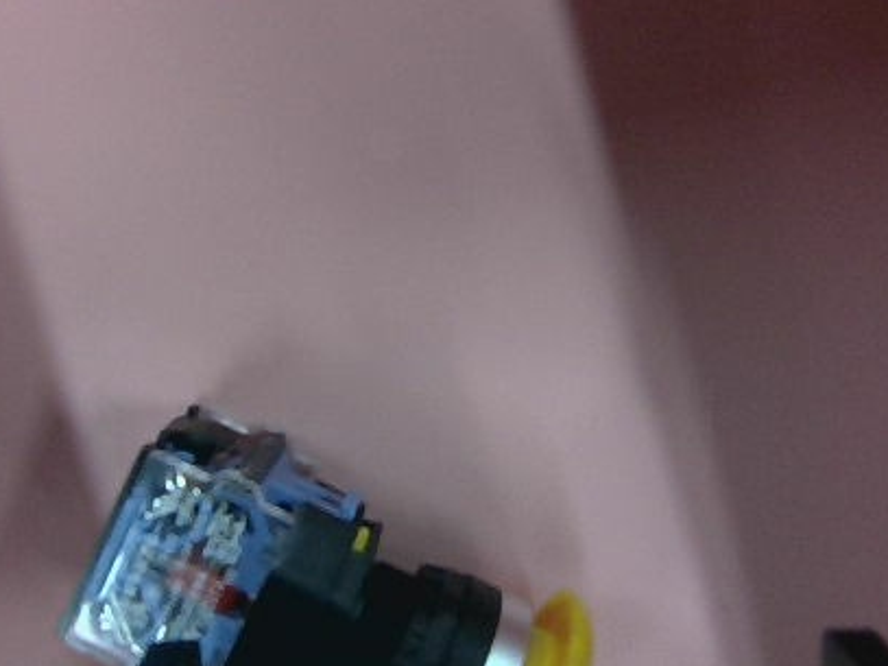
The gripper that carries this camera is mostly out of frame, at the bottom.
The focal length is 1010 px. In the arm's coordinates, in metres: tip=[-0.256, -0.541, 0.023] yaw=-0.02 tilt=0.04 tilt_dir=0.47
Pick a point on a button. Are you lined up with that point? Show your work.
Button: at (339, 621)
Spot straight below the gripper: (504, 658)
Offset right in the image: about -0.025 m
Offset up in the image: about 0.010 m
Image right, in the arm's axes = (cos(yaw), sin(yaw)) = (cos(-0.02), sin(-0.02)) = (1.000, -0.020)
Image up, in the arm's axes = (-sin(yaw), cos(yaw)) = (0.020, 1.000)
Move = offset right * image right + offset up * image up = -0.025 * (1.000, -0.020) + 0.010 * (0.020, 1.000) = (-0.025, 0.011) m
Goal = tip + move = (-0.256, -0.541) + (-0.025, 0.011) = (-0.281, -0.530) m
Distance to move = sqrt((-0.025)^2 + 0.011^2) = 0.027 m
Lined up (within 0.02 m)? 0.027 >= 0.02, so no
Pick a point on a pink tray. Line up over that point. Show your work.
Pink tray: at (273, 138)
Spot straight below the gripper: (504, 658)
Offset right in the image: about -0.036 m
Offset up in the image: about 0.084 m
Image right, in the arm's axes = (cos(yaw), sin(yaw)) = (cos(-0.02), sin(-0.02)) = (1.000, -0.020)
Image up, in the arm's axes = (-sin(yaw), cos(yaw)) = (0.020, 1.000)
Move = offset right * image right + offset up * image up = -0.036 * (1.000, -0.020) + 0.084 * (0.020, 1.000) = (-0.034, 0.085) m
Goal = tip + move = (-0.256, -0.541) + (-0.034, 0.085) = (-0.290, -0.456) m
Distance to move = sqrt((-0.034)^2 + 0.085^2) = 0.092 m
Already lined up (within 0.02 m)? 0.092 >= 0.02, so no
